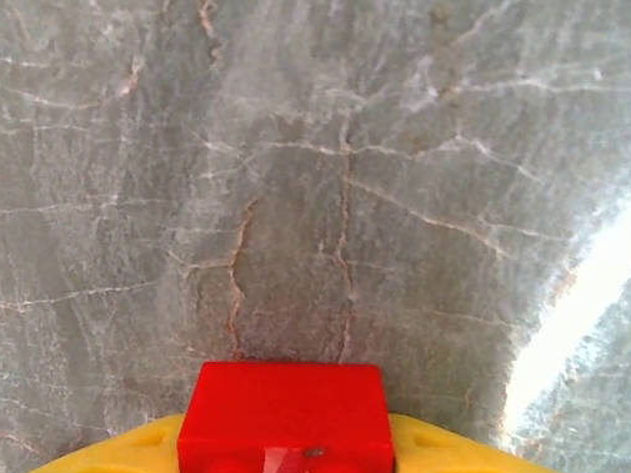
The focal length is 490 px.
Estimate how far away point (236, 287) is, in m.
0.085
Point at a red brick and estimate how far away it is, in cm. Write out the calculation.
Location: (288, 441)
Endpoints: (179, 460), (392, 460)
Size in the image = 392 - 179 = 213 px
Physical size ≈ 3.1 cm
Distance from the camera = focal length * physical size / size in the image = 490 * 3.1 / 213 = 7.1 cm
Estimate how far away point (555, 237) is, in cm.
7.1
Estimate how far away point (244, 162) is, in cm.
7.6
